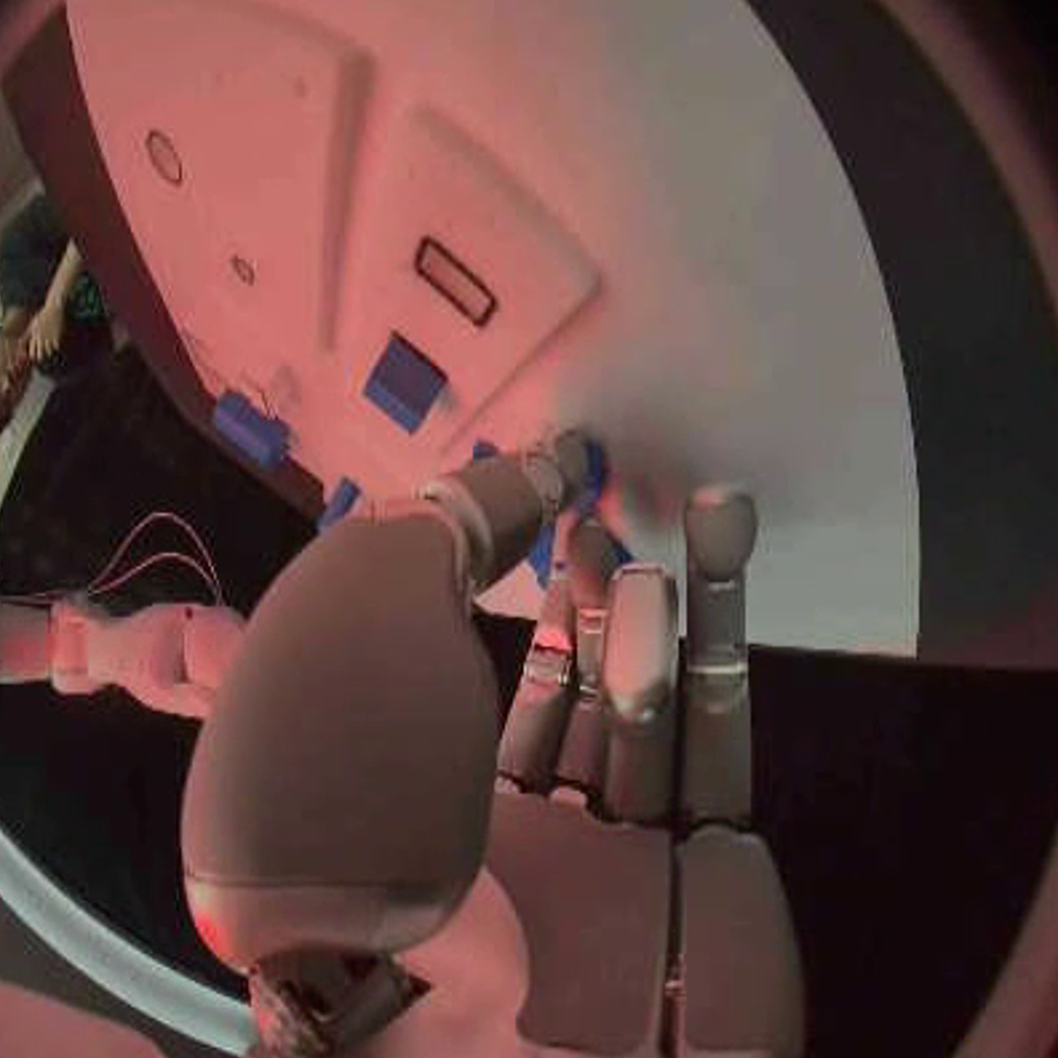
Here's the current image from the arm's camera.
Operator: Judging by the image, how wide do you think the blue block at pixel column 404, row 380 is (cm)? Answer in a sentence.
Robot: The width across the blue block at pixel column 404, row 380 works out to 2.0 centimeters.
